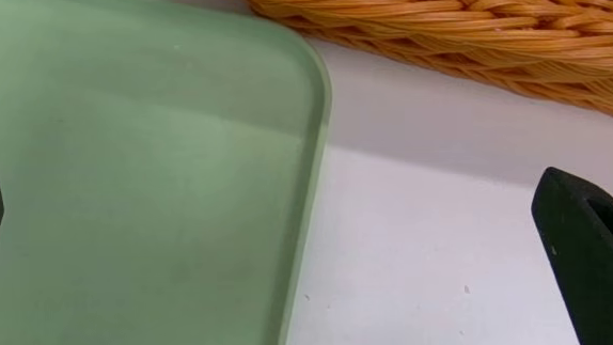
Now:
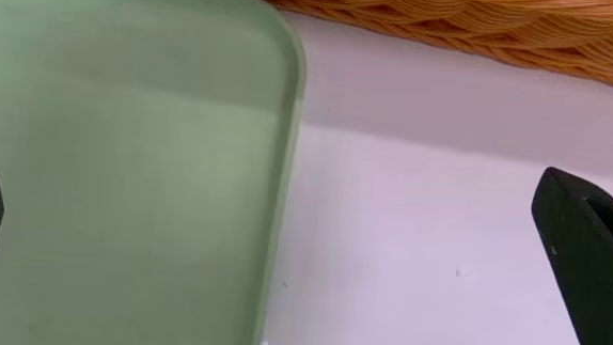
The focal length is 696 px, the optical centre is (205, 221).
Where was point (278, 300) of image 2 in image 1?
[299, 311]
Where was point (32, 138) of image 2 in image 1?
[74, 153]
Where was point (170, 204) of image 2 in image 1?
[201, 219]
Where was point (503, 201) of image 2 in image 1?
[511, 224]
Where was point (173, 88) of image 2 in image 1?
[206, 109]
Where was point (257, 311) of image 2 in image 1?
[281, 321]
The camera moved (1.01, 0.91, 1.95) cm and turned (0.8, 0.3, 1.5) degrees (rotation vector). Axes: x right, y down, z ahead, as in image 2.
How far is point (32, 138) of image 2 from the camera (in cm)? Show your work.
Same point in image 1: (74, 153)
Lens distortion: small
Without the rotation = (74, 153) rotated by (-0.8, -0.3, -1.5) degrees = (69, 166)
Disparity in x = 69 - 32 = 37 px
Pixels from centre = 69 - 205 = -136 px
Depth = (focal length × move right - pixels from centre × move ahead) / disparity = (696 × 1.01 - (-136) × 1.95) / 37 = (702.96 - (-265.2)) / 37 = 968.16 / 37 = 26.2 cm
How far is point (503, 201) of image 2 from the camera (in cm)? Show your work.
Same point in image 1: (511, 224)
Lens distortion: small
Without the rotation = (511, 224) rotated by (-0.8, -0.3, -1.5) degrees = (507, 226)
Disparity in y = 226 - 201 = 25 px
Pixels from centre = 226 - 221 = 5 px
Depth = (focal length × move down - pixels from centre × move ahead) / disparity = (696 × 0.91 - 5 × 1.95) / 25 = (633.36 - 9.75) / 25 = 623.61 / 25 = 24.9 cm
